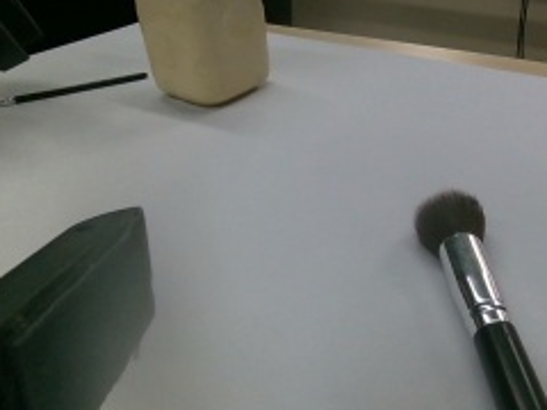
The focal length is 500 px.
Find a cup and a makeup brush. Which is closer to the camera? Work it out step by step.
Cup: pixel (199, 12), depth ≈ 36.5 cm
Makeup brush: pixel (447, 222), depth ≈ 23.2 cm
Compare the depths: 23.2 < 36.5
Answer: makeup brush
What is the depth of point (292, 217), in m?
0.275
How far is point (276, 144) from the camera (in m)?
0.349
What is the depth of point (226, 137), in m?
0.362
